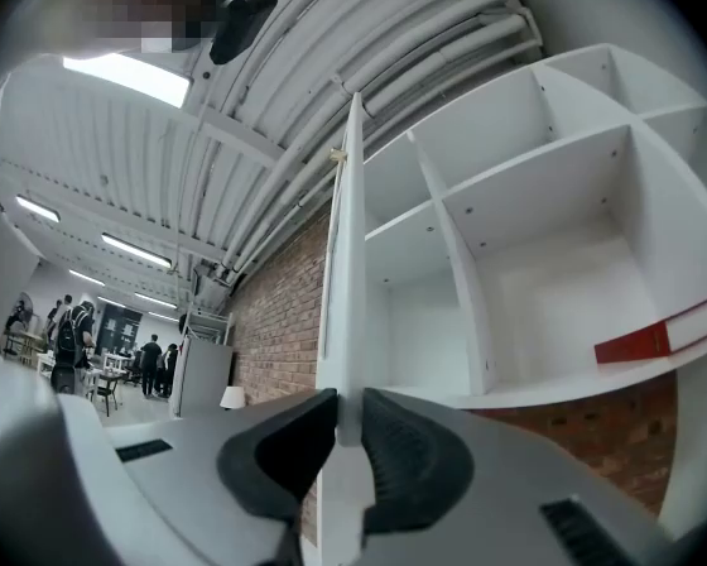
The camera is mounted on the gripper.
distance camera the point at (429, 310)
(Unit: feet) 1.6 feet
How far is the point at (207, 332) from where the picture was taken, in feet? 8.1 feet
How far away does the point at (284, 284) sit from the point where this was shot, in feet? 4.8 feet
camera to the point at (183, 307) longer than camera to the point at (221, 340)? Yes
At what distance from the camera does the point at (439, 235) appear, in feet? 1.3 feet
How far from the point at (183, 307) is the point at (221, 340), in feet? 9.5 feet
